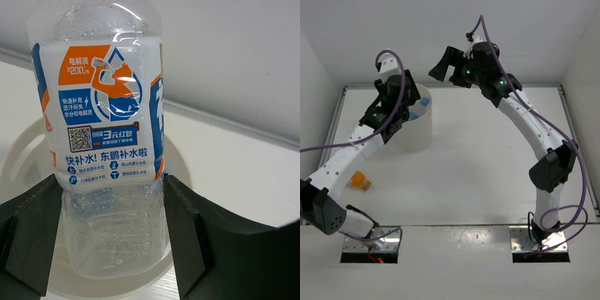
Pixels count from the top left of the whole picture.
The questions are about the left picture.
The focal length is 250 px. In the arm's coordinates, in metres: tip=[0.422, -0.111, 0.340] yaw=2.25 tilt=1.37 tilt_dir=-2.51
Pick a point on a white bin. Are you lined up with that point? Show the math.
White bin: pixel (16, 162)
Going straight down, the gripper lands at: (113, 180)
Gap right in the picture ≈ -0.079 m
Gap up in the picture ≈ 0.052 m
Picture right, in the arm's axes = (cos(yaw), sin(yaw)) = (cos(2.25), sin(2.25)) = (-0.628, 0.778)
Picture up, in the arm's axes = (-sin(yaw), cos(yaw)) = (-0.778, -0.628)
Move = gap right × picture right + gap up × picture up = -0.079 × (-0.628, 0.778) + 0.052 × (-0.778, -0.628) = (0.009, -0.094) m
New position = tip + move = (0.422, -0.111) + (0.009, -0.094) = (0.431, -0.205) m
Distance to move = √(0.009² + (-0.094)²) = 0.094 m
Lined up (within 0.02 m)? 0.094 ≥ 0.02, so no
